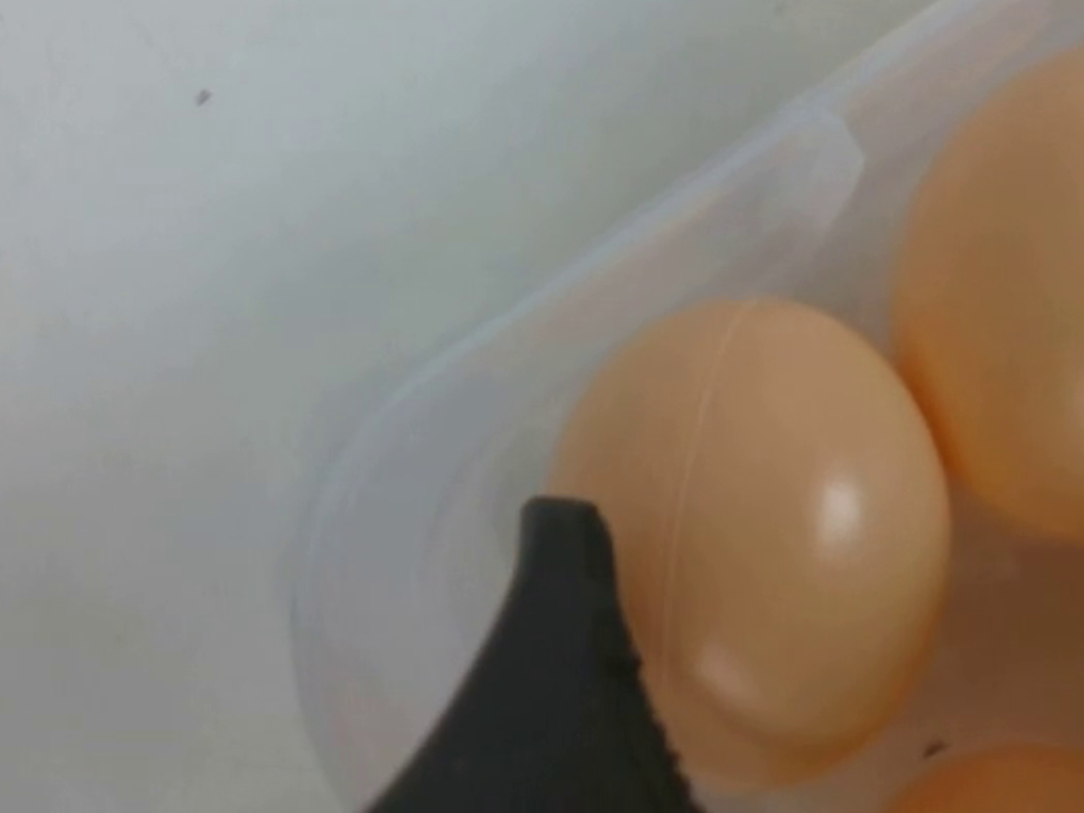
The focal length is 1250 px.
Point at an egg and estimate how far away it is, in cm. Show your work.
Pixel: (758, 534)
Edges: (667, 319), (873, 732)
Span in pixels = √((873 - 667)² + (732 - 319)²) = 462 px
Actual span ≈ 4.8 cm
Depth = focal length · actual span / span in pixels = 1250 · 4.8 / 462 = 13.0 cm
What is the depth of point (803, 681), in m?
0.13
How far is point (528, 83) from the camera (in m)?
0.20
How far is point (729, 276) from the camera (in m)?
0.18
